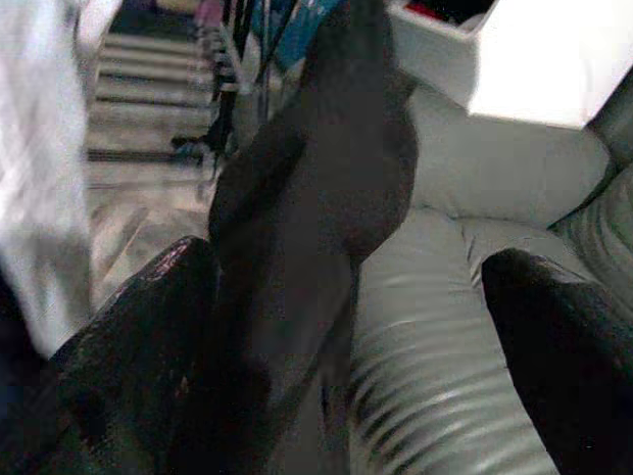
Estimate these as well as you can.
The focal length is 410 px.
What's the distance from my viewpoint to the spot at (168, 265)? 81 mm
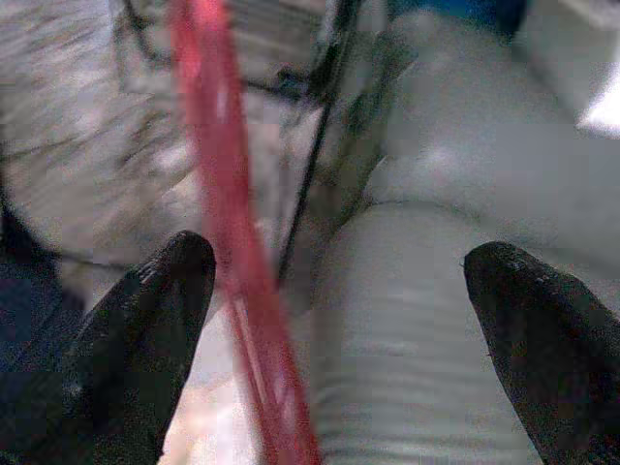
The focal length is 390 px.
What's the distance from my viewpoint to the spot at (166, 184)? 936 mm
